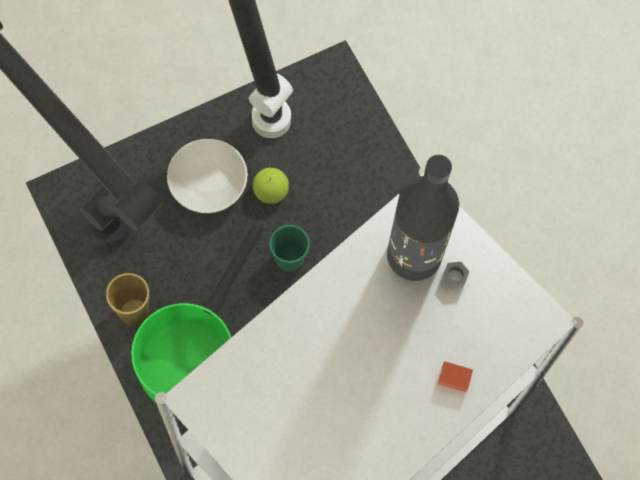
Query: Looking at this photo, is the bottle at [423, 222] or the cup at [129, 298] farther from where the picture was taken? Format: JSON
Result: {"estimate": "cup"}
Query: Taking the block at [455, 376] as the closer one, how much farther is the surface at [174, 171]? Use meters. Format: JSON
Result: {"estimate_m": 0.67}
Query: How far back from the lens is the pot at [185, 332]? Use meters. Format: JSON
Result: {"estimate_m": 2.31}
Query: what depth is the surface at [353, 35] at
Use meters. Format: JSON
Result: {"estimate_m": 3.37}
